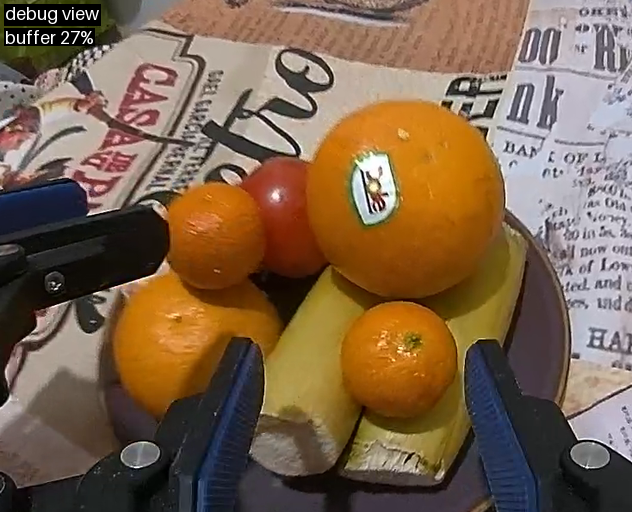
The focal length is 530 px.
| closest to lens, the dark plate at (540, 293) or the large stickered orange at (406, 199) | The large stickered orange |
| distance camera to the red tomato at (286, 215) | 194 mm |
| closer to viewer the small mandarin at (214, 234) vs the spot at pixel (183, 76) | The small mandarin at (214, 234) |
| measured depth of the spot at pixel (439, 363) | 143 mm |
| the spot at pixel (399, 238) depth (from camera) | 150 mm |
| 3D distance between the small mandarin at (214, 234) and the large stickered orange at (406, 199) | 62 mm |
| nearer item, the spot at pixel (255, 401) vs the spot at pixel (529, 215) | The spot at pixel (255, 401) |
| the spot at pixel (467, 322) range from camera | 176 mm |
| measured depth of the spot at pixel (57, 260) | 109 mm |
